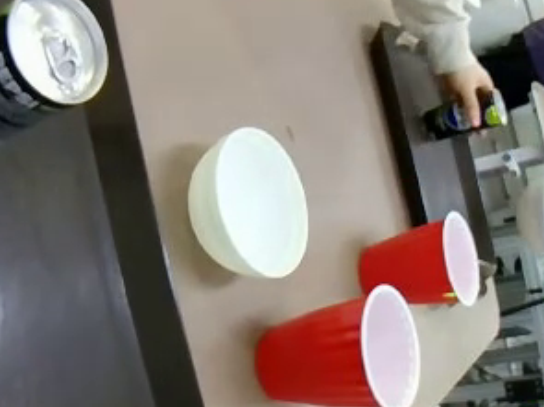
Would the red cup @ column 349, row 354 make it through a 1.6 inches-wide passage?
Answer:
no
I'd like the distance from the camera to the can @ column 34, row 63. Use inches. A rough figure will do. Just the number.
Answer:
9
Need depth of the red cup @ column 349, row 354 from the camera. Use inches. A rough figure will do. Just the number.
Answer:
18
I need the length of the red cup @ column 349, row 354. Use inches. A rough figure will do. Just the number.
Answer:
5
